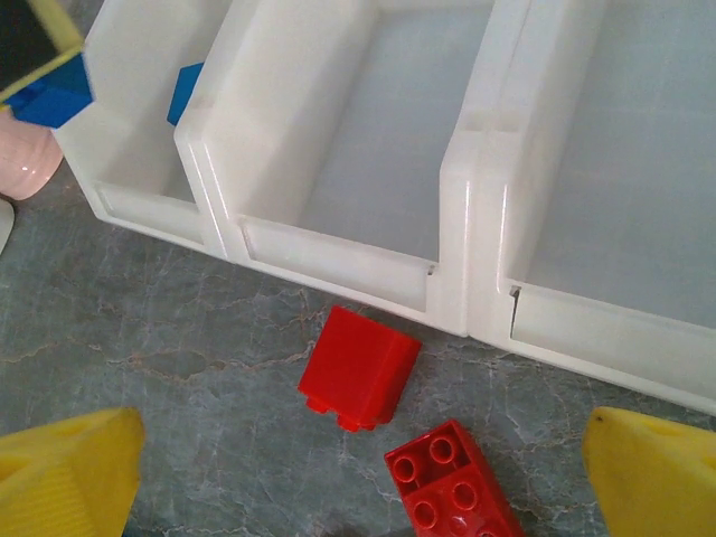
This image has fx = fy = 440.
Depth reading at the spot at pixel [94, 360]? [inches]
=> 11.1
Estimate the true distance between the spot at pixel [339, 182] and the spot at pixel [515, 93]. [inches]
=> 5.0
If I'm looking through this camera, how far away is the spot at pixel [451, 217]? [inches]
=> 5.2
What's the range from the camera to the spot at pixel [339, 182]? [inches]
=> 9.3
